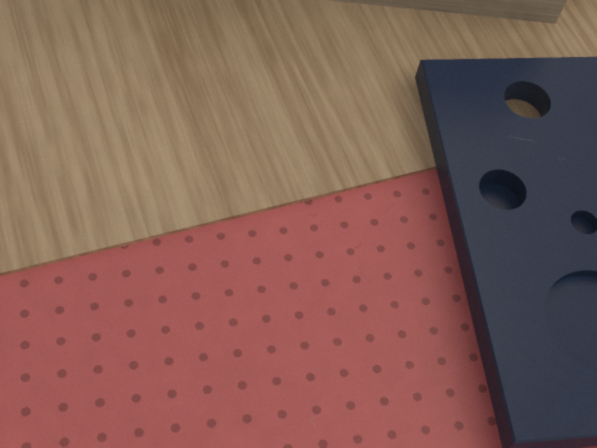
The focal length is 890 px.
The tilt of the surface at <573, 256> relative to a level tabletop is 0 degrees.
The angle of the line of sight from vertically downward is 32 degrees.
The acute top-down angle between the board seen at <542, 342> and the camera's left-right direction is 83 degrees.
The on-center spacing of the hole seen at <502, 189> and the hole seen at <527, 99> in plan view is 4 cm.
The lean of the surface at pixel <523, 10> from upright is 0 degrees.
